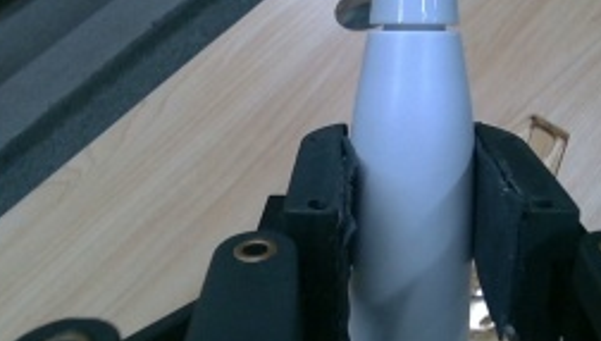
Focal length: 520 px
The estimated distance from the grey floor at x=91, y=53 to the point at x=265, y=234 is 149.6 centimetres.
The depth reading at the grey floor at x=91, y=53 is 143.0 centimetres.
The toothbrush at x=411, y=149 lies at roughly 8.9 centimetres from the camera.
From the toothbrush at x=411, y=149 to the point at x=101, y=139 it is 38.4 centimetres.
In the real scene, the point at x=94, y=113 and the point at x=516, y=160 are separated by 136.0 centimetres, point to point.
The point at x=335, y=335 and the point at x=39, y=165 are 135.7 centimetres apart.
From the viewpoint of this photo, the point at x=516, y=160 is 8.5 centimetres away.
